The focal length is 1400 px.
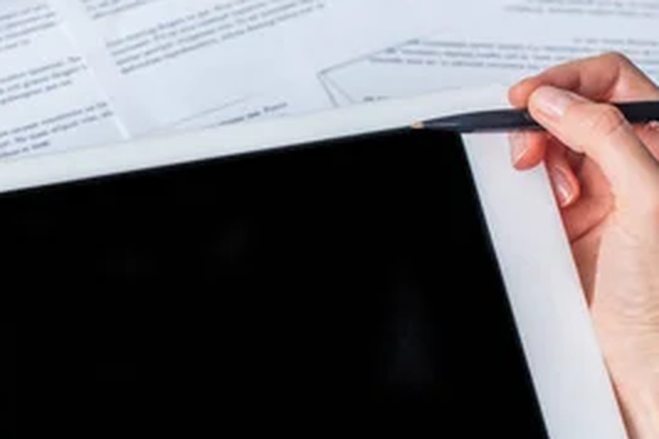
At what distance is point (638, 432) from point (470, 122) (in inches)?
6.2

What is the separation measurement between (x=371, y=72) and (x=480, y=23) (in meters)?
0.07

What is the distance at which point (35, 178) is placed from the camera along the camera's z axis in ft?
2.00

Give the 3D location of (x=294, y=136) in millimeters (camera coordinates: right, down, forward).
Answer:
(-16, -38, 643)

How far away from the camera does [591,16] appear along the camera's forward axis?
30.9 inches

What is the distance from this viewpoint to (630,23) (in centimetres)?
79

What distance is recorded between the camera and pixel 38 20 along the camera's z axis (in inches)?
29.3

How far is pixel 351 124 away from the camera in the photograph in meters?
0.65

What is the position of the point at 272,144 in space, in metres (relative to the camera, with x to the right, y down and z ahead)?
(-0.03, -0.03, 0.64)

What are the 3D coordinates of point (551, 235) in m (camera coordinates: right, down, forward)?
(0.10, 0.01, 0.65)

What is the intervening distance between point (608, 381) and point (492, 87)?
149mm

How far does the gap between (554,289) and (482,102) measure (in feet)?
0.31

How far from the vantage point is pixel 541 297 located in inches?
25.2

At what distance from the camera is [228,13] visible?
29.9 inches

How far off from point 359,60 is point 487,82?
68 millimetres

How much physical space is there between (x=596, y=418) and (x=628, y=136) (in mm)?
131

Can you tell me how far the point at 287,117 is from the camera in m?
0.65

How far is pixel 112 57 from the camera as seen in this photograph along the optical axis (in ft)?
2.41
